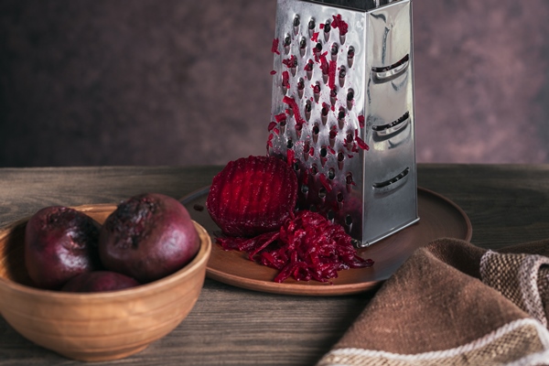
Tell me which of the wooden plate at <351, 278> and the dark red beetroot at <148, 238> is more distant from the lens.
=> The wooden plate.
Would you say the half beetroot at <252, 196> is wider than 3 cm?
=> Yes.
Can the hand, opened 10 cm, get around the dark red beetroot at <148, 238>?
=> Yes.
How long is the wooden plate at <351, 278>?
=> ~22.2 cm.
Give me the longest visible dimension of the shredded beetroot at <301, 249>.
=> ~13.0 cm.
Estimate the real-world distance between the shredded beetroot at <301, 249> and the wooden plate at <351, 278>.
=> ~5.1 cm.
